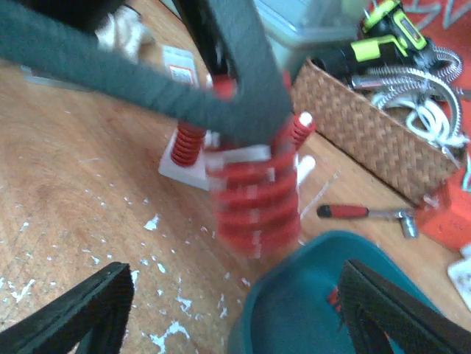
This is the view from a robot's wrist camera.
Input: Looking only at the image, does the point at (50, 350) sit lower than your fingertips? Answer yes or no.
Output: Yes
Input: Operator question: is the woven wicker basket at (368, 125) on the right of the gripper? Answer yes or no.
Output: Yes
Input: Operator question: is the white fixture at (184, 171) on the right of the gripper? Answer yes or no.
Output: No
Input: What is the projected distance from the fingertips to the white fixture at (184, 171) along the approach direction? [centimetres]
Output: ~19.8 cm
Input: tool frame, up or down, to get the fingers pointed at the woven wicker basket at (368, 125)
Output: Down
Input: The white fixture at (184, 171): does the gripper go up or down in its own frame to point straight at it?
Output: Down
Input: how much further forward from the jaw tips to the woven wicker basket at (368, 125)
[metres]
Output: ~0.330 m
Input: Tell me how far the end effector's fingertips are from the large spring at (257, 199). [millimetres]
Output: ~34 mm
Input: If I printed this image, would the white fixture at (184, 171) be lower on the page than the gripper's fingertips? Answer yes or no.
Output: No
